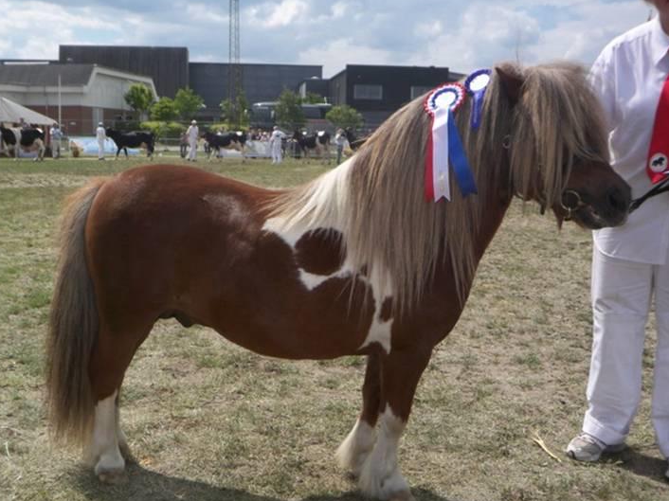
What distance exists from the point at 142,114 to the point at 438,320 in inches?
2663

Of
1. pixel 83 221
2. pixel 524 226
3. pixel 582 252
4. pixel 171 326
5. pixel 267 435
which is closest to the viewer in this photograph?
pixel 83 221

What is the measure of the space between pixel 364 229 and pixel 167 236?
967 millimetres

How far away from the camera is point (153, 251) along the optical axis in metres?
3.01

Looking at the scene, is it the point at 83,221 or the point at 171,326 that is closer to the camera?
the point at 83,221

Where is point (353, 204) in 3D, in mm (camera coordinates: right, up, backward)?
(90, 216, -2857)

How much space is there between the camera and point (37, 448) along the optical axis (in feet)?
11.7

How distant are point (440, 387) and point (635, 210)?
1.94 meters

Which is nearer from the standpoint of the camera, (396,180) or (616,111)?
(396,180)

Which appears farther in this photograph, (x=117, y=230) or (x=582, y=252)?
(x=582, y=252)

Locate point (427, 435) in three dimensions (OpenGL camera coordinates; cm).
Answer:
(59, -116, -386)

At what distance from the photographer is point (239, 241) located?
2.93 meters

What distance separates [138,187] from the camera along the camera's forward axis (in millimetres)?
3109

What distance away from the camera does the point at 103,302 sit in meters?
3.13

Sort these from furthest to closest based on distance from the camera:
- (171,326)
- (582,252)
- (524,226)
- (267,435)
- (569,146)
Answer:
(524,226) → (582,252) → (171,326) → (267,435) → (569,146)

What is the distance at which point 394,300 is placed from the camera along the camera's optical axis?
2.85m

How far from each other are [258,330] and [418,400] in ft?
5.96

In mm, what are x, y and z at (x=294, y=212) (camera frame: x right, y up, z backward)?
(-191, 180, -2926)

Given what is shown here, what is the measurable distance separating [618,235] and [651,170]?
397 mm

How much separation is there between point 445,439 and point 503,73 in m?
2.26

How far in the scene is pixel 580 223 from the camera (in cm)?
276

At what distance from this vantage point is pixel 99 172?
69.2ft

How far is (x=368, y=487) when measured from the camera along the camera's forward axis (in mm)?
3164
